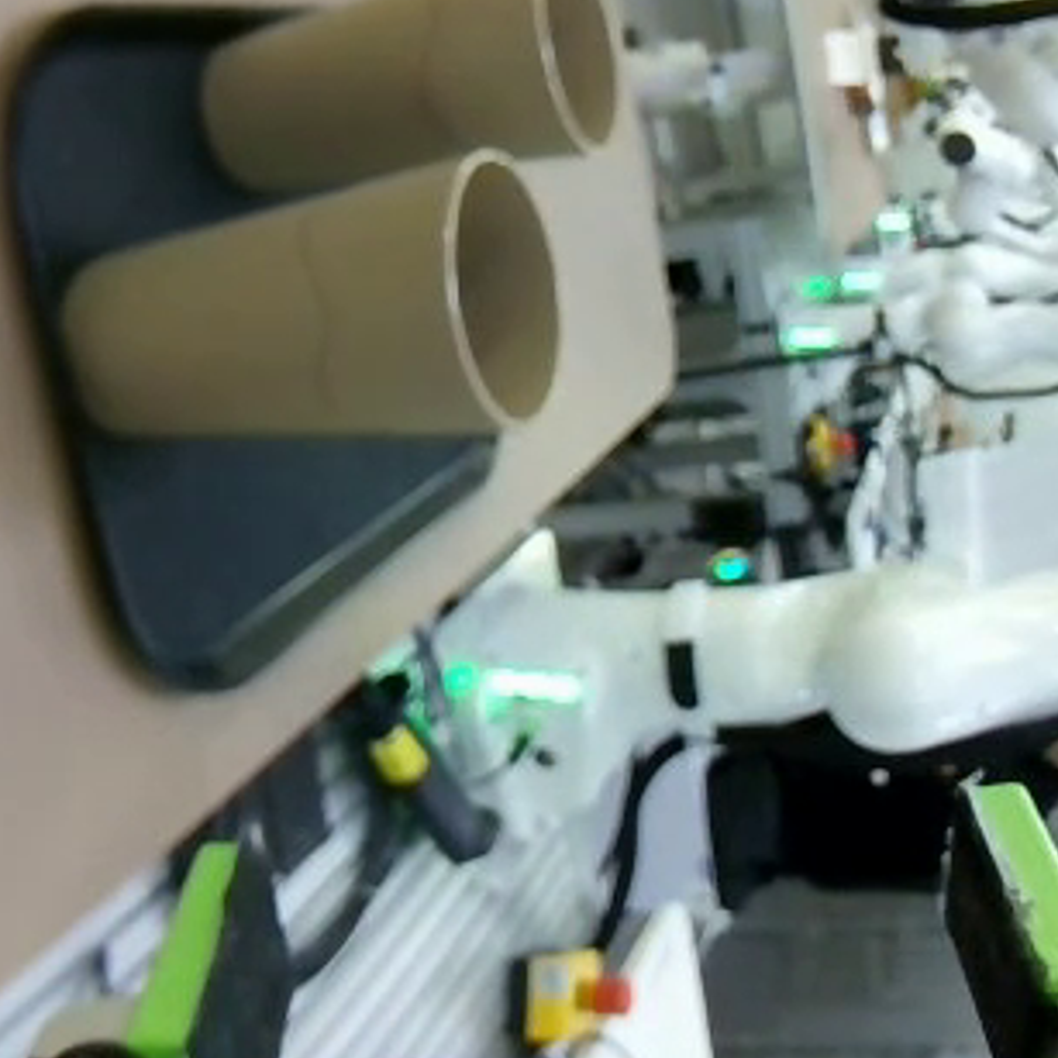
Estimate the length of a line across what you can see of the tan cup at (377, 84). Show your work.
Physical size ≈ 17.2 cm
Edges: (204, 119), (613, 37)
Size in the image = √((613 − 204)² + (119 − 37)²) = 417 px
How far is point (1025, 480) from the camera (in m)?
2.362
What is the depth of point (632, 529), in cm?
269.8
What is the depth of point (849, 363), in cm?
236.1
